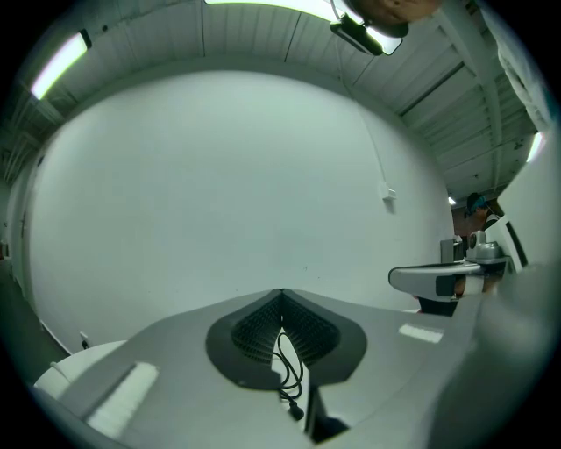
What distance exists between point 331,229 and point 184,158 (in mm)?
650

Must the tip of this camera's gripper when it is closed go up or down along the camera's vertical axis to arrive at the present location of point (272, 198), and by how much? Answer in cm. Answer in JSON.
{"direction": "up", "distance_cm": 14.4}

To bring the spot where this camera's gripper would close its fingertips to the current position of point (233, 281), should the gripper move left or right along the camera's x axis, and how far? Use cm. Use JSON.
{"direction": "left", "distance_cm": 16.2}

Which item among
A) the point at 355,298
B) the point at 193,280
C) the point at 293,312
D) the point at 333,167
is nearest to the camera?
the point at 293,312

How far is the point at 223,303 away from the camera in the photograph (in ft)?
1.237

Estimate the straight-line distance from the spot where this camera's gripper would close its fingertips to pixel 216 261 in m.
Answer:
0.365

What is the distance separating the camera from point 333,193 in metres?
0.536

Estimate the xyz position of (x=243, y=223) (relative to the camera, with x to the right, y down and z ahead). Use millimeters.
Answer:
(-126, -2, 436)

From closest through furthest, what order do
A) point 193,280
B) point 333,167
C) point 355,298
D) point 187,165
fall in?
point 193,280
point 187,165
point 355,298
point 333,167

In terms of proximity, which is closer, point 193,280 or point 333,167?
point 193,280

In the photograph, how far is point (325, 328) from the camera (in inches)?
2.37

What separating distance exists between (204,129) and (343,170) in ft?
2.162

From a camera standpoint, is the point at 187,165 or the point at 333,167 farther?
the point at 333,167

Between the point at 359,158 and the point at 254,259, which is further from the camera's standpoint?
the point at 359,158

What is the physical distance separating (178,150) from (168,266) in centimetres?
45.0

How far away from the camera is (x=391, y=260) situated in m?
0.563

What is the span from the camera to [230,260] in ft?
1.334

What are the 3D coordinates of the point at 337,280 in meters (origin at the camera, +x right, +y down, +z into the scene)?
(0.227, 0.224, 0.476)

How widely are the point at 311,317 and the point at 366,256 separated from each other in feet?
1.944

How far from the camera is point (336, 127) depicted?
625mm

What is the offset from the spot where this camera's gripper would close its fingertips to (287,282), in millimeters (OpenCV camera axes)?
(14, 152, 325)

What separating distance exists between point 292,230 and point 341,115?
32.66 inches

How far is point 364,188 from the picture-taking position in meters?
0.586

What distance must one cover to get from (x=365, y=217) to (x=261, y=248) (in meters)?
0.487

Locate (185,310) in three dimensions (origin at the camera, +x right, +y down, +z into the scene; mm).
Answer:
(-322, 296, 341)

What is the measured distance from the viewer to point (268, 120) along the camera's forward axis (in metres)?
0.531

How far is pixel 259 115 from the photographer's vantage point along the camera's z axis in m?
0.527
